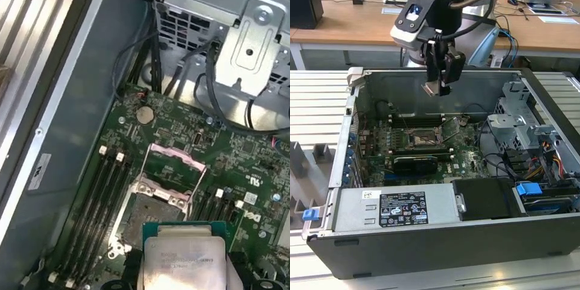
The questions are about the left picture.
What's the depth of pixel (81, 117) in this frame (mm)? Close to 270mm.
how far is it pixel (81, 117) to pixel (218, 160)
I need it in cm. The distance is about 15.8cm.
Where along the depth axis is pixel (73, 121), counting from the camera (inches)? The camera is 10.0in from pixel (73, 121).
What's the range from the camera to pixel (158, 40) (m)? The depth is 0.352m.
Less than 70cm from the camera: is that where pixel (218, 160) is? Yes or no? yes
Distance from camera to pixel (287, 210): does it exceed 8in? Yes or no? yes
